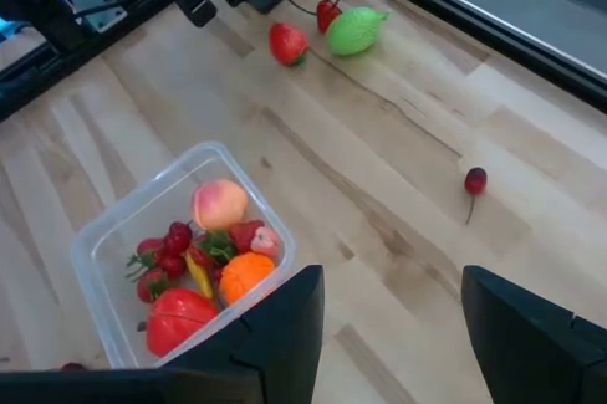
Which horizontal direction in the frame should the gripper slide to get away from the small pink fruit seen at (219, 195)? right
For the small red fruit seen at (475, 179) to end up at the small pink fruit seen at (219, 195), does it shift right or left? left
